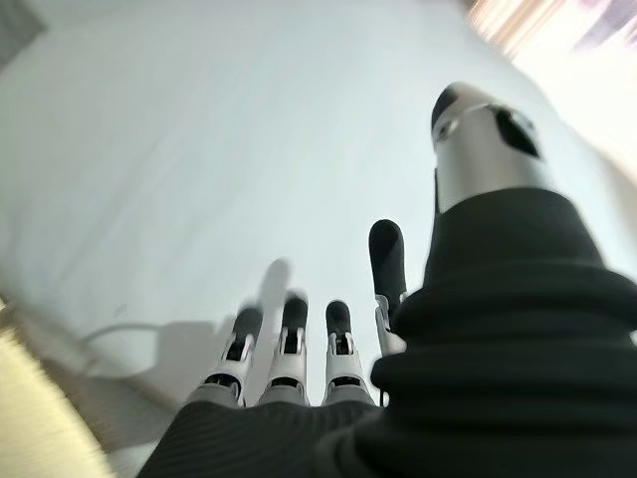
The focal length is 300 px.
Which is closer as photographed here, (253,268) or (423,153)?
(253,268)

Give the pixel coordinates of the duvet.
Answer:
(200, 149)

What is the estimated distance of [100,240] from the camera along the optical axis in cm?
17.6

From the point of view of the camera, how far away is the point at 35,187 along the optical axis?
17.9 centimetres

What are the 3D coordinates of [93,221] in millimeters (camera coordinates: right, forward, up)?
(-128, 179, 13)

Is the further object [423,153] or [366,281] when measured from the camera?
[423,153]

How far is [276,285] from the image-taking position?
0.190 metres

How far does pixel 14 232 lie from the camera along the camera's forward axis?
0.555 ft

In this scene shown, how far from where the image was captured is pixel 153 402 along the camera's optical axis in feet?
0.518

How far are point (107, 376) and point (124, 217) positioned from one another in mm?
88

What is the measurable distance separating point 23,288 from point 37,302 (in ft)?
0.036

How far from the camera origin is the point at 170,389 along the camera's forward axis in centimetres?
15.7

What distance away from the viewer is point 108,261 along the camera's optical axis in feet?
0.566

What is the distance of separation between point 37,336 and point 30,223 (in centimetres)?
6.2

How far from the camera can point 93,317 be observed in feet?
0.533

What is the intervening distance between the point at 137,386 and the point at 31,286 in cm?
7.8

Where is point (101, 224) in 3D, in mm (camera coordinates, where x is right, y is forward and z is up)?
(-123, 179, 11)
